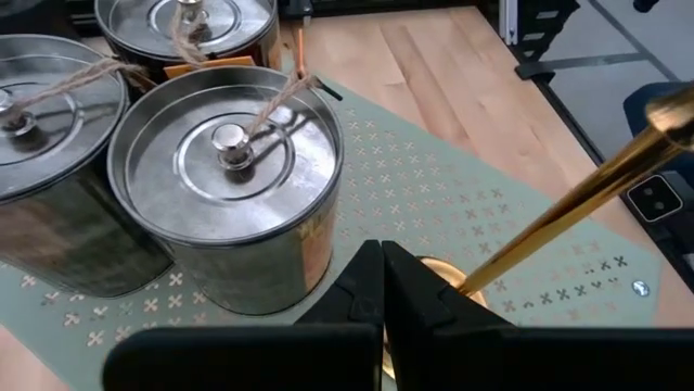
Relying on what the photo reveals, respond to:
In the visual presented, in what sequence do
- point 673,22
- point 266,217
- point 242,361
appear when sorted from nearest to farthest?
1. point 242,361
2. point 266,217
3. point 673,22

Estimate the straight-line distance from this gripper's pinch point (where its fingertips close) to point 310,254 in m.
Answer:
0.036

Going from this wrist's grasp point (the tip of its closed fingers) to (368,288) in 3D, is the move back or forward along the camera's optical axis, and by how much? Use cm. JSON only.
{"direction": "back", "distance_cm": 3.6}

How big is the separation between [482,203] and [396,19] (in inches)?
18.41

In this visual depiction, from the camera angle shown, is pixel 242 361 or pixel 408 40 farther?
pixel 408 40

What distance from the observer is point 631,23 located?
2.346 meters

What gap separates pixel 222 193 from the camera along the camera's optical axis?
0.368ft

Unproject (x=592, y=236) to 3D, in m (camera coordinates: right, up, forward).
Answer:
(0.150, -0.023, 0.214)

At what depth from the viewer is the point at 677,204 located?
0.374m

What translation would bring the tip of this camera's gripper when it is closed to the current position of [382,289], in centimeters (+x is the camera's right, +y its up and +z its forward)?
(-0.3, 0.0, -3.5)

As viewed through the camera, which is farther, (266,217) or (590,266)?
(590,266)

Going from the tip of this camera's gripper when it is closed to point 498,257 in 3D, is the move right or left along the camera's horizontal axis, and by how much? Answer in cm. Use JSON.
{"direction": "right", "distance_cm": 3.4}

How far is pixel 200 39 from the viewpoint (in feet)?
0.473

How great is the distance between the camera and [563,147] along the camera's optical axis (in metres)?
0.467

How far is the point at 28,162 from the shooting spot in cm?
10.5

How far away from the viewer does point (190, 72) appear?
13.4 centimetres

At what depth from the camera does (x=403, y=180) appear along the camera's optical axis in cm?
22.5

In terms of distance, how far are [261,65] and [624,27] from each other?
304.9 centimetres

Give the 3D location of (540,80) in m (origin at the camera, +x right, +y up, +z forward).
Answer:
(0.292, 0.180, 0.533)

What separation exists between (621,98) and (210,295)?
2.421 meters

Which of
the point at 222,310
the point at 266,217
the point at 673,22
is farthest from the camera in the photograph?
the point at 673,22

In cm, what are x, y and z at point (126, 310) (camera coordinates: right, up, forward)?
(-10.9, -5.4, 16.9)

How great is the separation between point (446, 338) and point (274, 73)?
0.112m

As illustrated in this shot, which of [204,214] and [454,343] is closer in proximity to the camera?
[454,343]

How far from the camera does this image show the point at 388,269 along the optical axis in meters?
0.084

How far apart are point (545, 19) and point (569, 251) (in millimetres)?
667

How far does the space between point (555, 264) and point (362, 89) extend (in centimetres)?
35.2
